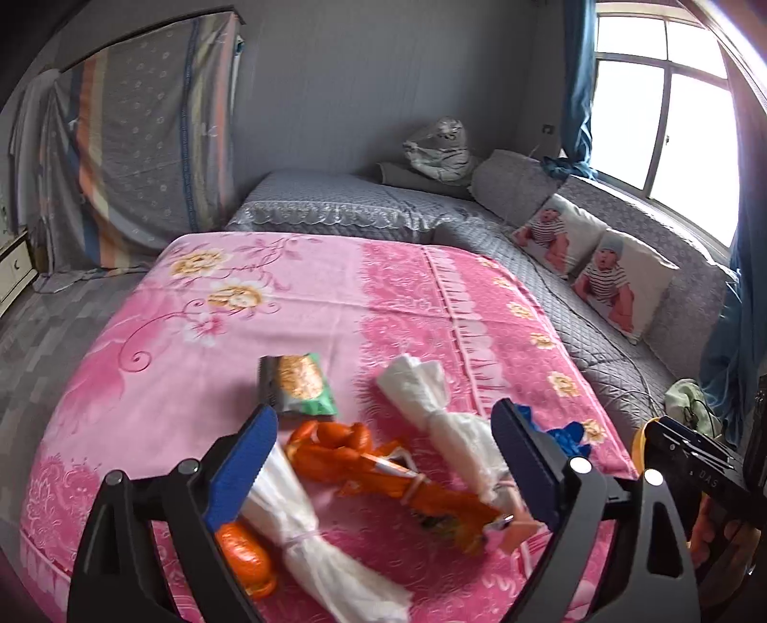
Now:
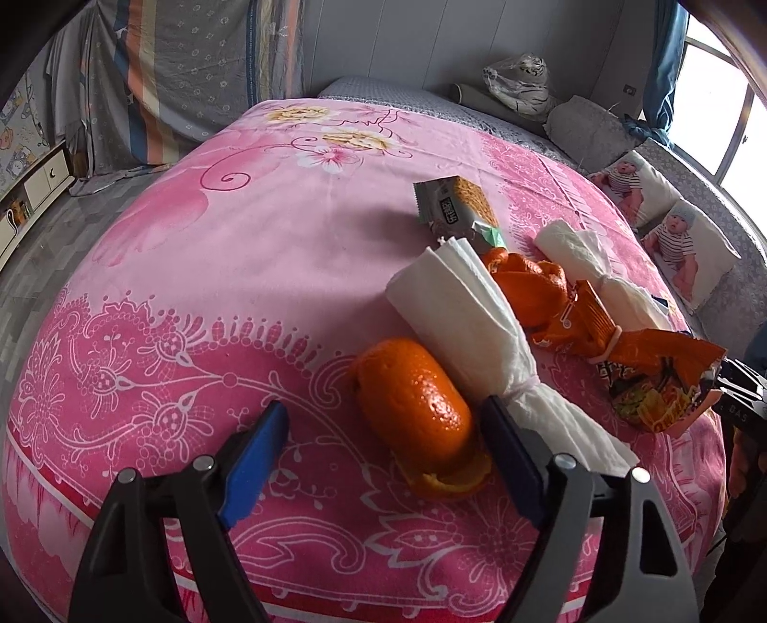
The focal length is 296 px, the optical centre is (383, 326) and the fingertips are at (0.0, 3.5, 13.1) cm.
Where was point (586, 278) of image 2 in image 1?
[417, 416]
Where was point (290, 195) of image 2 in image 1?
[176, 377]
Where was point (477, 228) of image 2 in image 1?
[291, 407]
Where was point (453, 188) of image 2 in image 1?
[276, 371]
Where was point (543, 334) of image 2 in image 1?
[344, 490]
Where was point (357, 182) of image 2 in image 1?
[225, 355]
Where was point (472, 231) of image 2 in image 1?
[286, 412]
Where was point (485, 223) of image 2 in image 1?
[302, 398]
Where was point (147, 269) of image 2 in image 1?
[94, 440]
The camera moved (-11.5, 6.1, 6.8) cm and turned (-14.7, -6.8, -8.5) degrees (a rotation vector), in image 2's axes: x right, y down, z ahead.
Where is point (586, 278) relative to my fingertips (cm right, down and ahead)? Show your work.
Same point in image 1: (417, 416)
Lens distortion: too large to triangulate
Estimated depth: about 20.3 cm
Right of the camera: about 17.0 cm
Down from the camera: about -4.0 cm
From the fingertips = (right, down, depth) - fingertips = (17.0, -4.0, 20.3) - (0.0, 3.5, 13.1) = (17.0, -7.5, 7.2) cm
Would closing now pinch that exact spot? no
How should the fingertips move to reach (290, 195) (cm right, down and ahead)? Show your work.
Same point in image 1: (176, 377)
Lens distortion: too large to triangulate
Estimated depth: about 21.5 cm
Right of the camera: about -7.6 cm
Down from the camera: about -10.7 cm
From the fingertips = (right, down, depth) - fingertips = (-7.6, -10.7, 21.5) - (0.0, 3.5, 13.1) = (-7.6, -14.2, 8.4) cm
Would closing now pinch that exact spot? no
